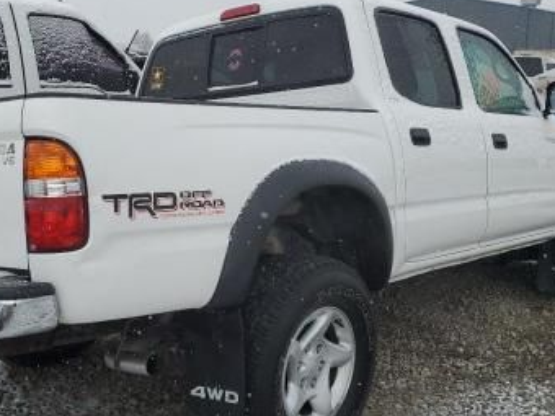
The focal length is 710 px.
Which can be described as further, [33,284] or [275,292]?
[275,292]

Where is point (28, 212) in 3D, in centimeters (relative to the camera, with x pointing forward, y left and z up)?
(202, 71, -1)

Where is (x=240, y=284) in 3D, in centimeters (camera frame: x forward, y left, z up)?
(243, 13, -26)

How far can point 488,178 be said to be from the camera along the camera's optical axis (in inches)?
155

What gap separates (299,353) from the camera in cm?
271

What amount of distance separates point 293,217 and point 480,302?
254 centimetres

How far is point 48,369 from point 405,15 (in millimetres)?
2643

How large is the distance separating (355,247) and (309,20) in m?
1.14

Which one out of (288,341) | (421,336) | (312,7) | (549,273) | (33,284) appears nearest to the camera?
(33,284)

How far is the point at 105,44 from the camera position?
598 centimetres

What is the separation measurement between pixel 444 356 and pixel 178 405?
1583 millimetres

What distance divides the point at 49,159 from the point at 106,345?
0.90 metres

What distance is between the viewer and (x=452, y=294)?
5217mm

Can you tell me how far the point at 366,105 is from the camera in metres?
3.25

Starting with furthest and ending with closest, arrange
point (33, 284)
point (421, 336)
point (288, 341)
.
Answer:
point (421, 336)
point (288, 341)
point (33, 284)

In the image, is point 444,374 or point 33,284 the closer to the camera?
point 33,284

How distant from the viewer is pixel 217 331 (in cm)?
253

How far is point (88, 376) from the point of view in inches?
145

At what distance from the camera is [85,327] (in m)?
2.29

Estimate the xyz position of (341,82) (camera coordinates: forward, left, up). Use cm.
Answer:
(334, -30, 58)

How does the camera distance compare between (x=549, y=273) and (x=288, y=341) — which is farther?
(x=549, y=273)

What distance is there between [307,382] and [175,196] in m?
0.99

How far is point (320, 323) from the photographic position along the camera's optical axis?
9.04 ft
